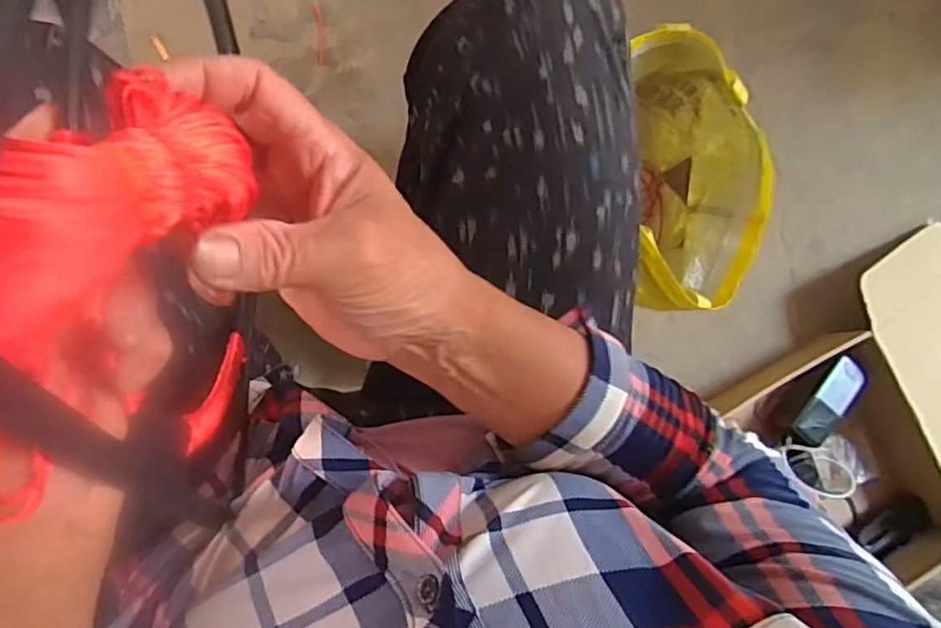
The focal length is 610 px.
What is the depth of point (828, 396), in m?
0.803
